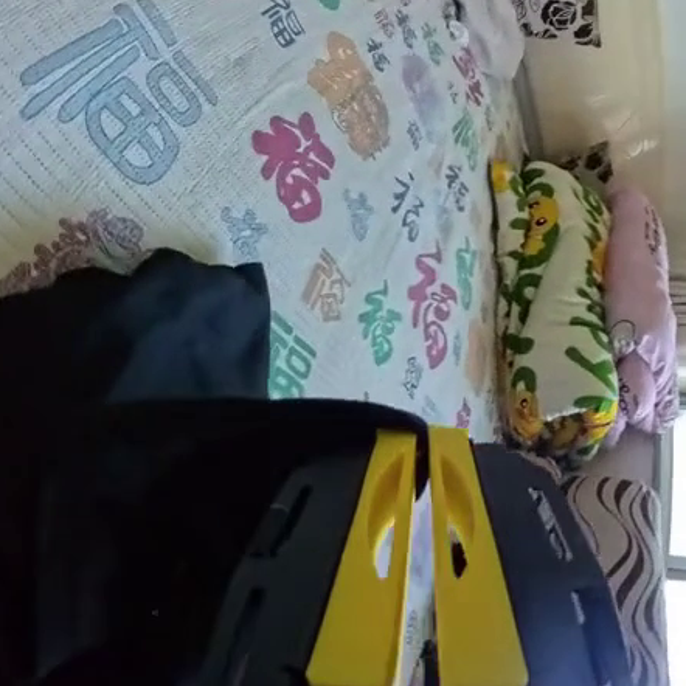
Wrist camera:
From where the picture was taken, the surface at column 512, row 292 is about 1.21 metres away.
The surface at column 638, row 180 is farther from the camera than the surface at column 289, row 165 by 1.17 metres.
The depth of the surface at column 587, row 444 is 1.22 metres.
Comparing how far the surface at column 674, row 554 and the surface at column 84, row 222 are from the camera, the farther is the surface at column 674, row 554.
From the lens, the surface at column 489, row 157 is about 1.16 metres away.
